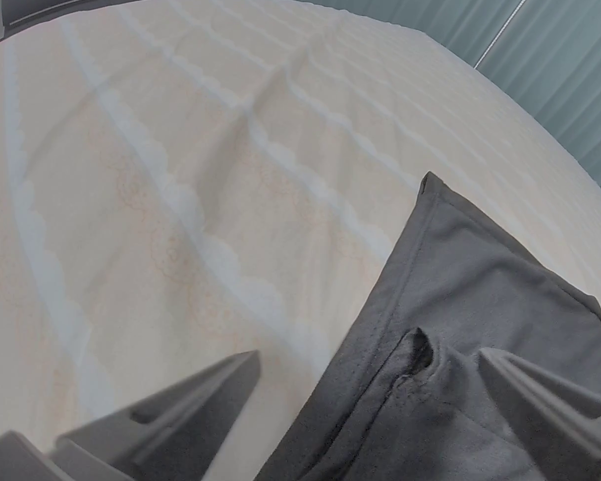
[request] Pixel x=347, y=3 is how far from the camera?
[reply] Around 119.0 centimeters.
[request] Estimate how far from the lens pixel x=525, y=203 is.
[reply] Around 24.0 centimeters.
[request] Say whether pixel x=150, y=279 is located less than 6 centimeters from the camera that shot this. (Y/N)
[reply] N.
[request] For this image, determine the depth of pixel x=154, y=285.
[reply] Around 10.7 centimeters.
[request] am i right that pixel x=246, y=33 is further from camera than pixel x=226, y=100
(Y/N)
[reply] Y.
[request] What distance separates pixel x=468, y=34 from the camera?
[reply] Around 87.8 centimeters.
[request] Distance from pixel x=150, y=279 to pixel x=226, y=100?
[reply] Around 14.5 centimeters.
